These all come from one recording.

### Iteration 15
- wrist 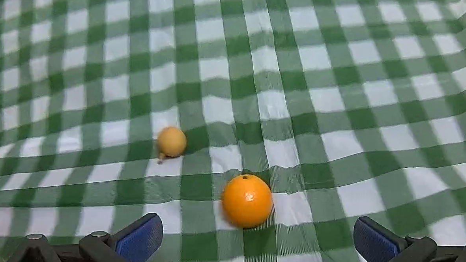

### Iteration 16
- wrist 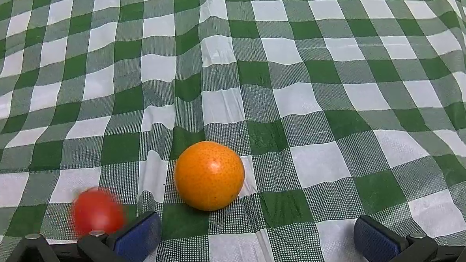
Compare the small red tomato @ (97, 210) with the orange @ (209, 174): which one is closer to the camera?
small red tomato

